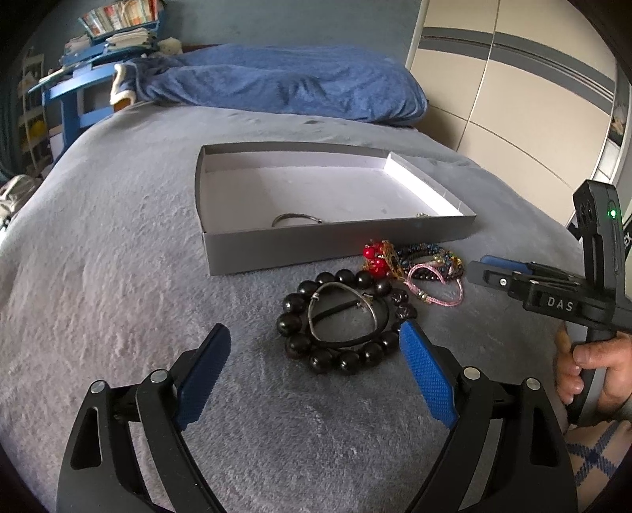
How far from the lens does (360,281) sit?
169 millimetres

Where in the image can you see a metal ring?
(296, 215)

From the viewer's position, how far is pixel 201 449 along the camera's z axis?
0.077 m

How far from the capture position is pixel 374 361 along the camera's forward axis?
12.4cm

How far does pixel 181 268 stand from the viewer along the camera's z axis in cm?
15.7

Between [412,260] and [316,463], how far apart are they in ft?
0.602

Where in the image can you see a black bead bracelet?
(295,305)

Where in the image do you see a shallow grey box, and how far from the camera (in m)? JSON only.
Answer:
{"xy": [335, 247], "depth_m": 0.179}

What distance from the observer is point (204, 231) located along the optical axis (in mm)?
133

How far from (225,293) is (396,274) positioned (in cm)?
12.5

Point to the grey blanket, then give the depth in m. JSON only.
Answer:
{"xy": [119, 256], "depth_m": 0.150}

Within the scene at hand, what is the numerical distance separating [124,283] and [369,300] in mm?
176

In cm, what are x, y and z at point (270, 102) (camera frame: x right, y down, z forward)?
(-17.8, -61.5, 78.9)

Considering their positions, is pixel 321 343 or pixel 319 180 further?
pixel 319 180

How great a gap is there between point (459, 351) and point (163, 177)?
35.8 centimetres

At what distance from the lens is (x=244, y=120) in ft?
1.729

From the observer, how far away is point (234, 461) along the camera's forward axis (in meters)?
0.076

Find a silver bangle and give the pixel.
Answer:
(335, 290)

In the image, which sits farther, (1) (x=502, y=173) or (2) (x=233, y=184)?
(1) (x=502, y=173)

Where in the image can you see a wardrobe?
(512, 98)

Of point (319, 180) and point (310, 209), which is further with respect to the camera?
point (319, 180)

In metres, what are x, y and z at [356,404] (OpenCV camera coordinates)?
(0.021, 0.075, 0.110)

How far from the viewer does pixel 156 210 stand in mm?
201
